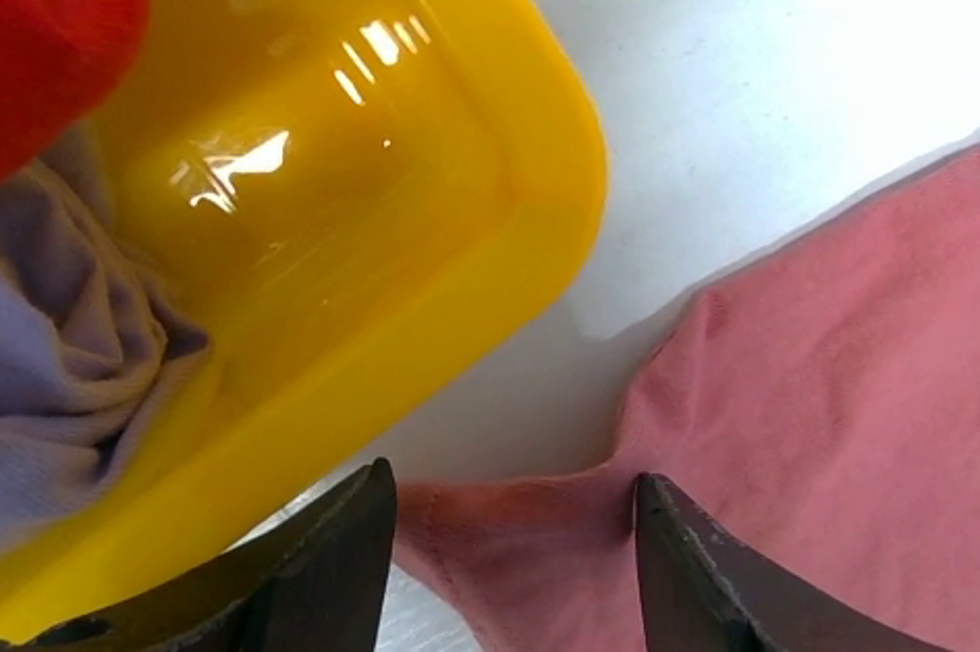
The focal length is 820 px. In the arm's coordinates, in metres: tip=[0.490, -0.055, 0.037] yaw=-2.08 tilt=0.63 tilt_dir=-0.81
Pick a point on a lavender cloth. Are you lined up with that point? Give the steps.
Lavender cloth: pixel (9, 347)
Where the gripper would land, going straight down: (496, 449)
Offset right in the image ≈ -0.064 m
Offset up in the image ≈ 0.038 m
Image right, in the arm's axes = (cos(yaw), sin(yaw)) = (cos(-2.08), sin(-2.08)) = (-0.487, -0.873)
Image up, in the arm's axes = (-sin(yaw), cos(yaw)) = (0.873, -0.487)
Move = offset right · image right + offset up · image up = -0.064 · (-0.487, -0.873) + 0.038 · (0.873, -0.487) = (0.064, 0.037) m
New position = tip + move = (0.490, -0.055) + (0.064, 0.037) = (0.554, -0.018) m
Length of the move = √(0.064² + 0.037²) = 0.074 m
Lined up (within 0.02 m)? 0.074 ≥ 0.02, so no
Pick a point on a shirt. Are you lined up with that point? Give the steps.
Shirt: pixel (964, 366)
Where the gripper would land, going straight down: (496, 449)
Offset right in the image ≈ 0.109 m
Offset up in the image ≈ 0.014 m
Image right, in the arm's axes = (cos(yaw), sin(yaw)) = (cos(-2.08), sin(-2.08)) = (-0.487, -0.873)
Image up, in the arm's axes = (-sin(yaw), cos(yaw)) = (0.873, -0.487)
Move = offset right · image right + offset up · image up = 0.109 · (-0.487, -0.873) + 0.014 · (0.873, -0.487) = (-0.041, -0.102) m
New position = tip + move = (0.490, -0.055) + (-0.041, -0.102) = (0.449, -0.157) m
Length of the move = √((-0.041)² + (-0.102)²) = 0.110 m
Lined up (within 0.02 m)? 0.110 ≥ 0.02, so no
